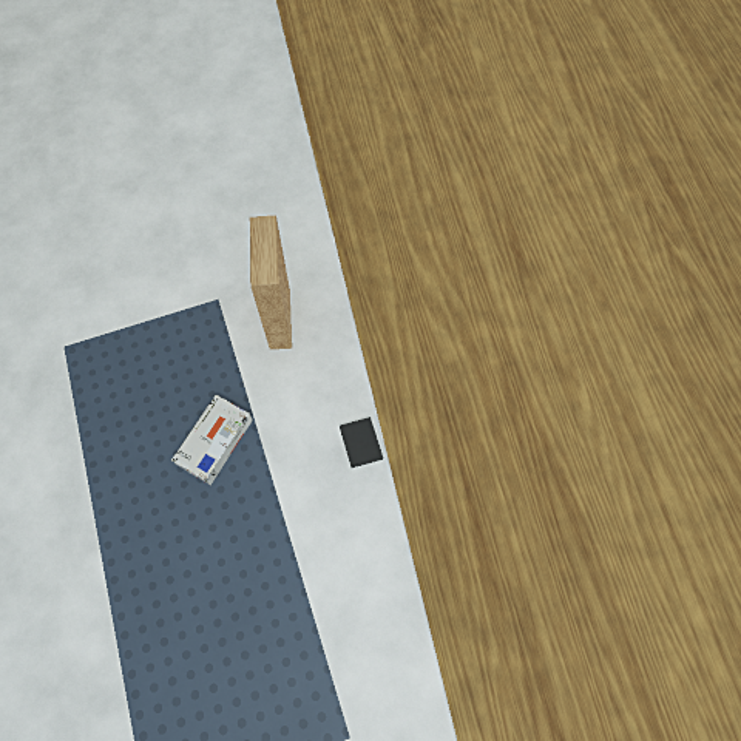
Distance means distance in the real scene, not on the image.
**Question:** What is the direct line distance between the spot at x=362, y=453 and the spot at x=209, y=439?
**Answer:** 7.6 in

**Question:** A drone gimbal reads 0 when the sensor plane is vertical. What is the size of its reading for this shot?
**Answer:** 68 degrees

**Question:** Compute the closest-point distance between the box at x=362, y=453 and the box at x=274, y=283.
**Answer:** 5.2 in

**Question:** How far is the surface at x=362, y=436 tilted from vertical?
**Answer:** 90 degrees

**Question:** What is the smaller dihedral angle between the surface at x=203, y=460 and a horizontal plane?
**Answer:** 0 degrees

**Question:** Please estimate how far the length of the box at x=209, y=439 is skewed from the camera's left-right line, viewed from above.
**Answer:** 62 degrees

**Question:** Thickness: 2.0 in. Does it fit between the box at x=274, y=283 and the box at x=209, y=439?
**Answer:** yes

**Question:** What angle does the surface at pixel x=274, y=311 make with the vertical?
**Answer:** 0 degrees

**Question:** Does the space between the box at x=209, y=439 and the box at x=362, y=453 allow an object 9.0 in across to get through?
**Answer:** no

